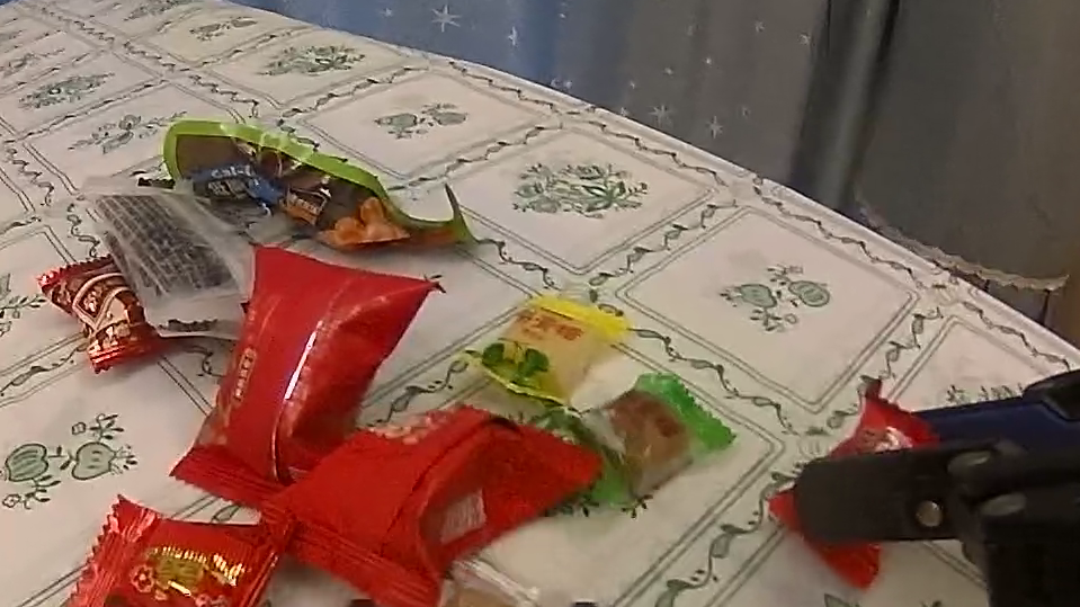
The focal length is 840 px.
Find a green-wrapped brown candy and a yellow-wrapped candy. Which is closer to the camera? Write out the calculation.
Green-wrapped brown candy: pixel (642, 434), depth ~ 19.7 cm
Yellow-wrapped candy: pixel (552, 344), depth ~ 22.4 cm
Comparison: 19.7 < 22.4
Closer: green-wrapped brown candy
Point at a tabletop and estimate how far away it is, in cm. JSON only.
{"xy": [726, 237], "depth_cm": 28.7}
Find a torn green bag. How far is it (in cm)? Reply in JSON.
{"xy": [321, 186], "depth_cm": 26.3}
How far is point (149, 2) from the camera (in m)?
0.492
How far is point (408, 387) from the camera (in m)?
0.229
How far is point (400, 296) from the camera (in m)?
0.192
